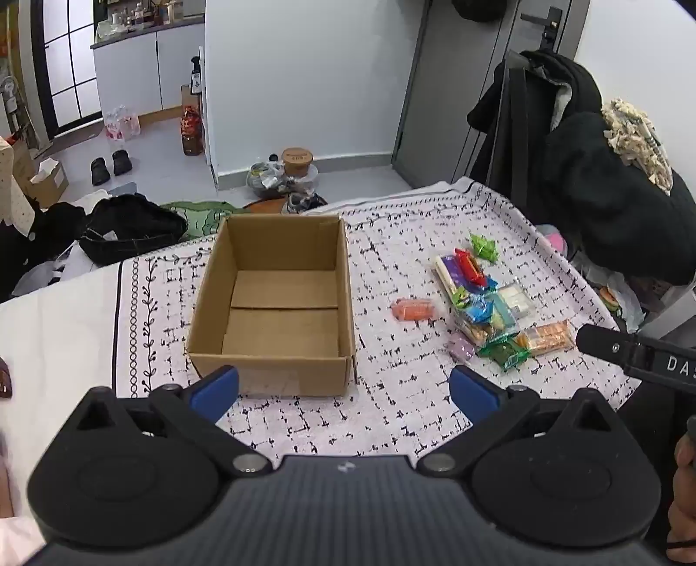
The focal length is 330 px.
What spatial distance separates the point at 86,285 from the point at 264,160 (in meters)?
1.137

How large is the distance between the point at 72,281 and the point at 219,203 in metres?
0.951

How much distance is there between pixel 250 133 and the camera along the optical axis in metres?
1.251

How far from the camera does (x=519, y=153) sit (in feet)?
1.639

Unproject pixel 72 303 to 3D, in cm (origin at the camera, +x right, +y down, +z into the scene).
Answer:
(-41.9, 2.1, 36.8)

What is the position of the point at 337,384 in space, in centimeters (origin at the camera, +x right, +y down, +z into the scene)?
(-0.7, 9.2, 30.6)

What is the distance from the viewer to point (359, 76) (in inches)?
47.87

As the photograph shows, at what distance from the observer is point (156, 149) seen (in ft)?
5.154

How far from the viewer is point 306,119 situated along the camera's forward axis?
130.1cm

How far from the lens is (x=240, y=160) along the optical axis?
1.325 meters

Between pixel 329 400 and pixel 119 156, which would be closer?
pixel 329 400

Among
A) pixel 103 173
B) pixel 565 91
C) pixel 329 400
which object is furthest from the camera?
pixel 103 173

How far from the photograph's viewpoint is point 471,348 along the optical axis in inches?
14.68

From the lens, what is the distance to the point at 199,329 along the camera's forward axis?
29.4 centimetres

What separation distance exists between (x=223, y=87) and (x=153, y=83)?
122.5 centimetres

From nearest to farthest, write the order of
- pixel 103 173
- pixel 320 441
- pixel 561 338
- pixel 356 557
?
pixel 356 557 → pixel 320 441 → pixel 561 338 → pixel 103 173

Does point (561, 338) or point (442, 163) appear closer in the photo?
point (561, 338)

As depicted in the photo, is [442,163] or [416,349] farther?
[442,163]

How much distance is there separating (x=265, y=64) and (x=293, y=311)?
1142 millimetres

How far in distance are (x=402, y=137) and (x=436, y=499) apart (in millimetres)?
1698

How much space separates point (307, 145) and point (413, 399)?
4.445 ft

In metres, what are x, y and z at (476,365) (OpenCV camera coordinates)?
(0.168, 0.097, 0.382)

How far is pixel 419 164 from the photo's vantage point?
1458 mm
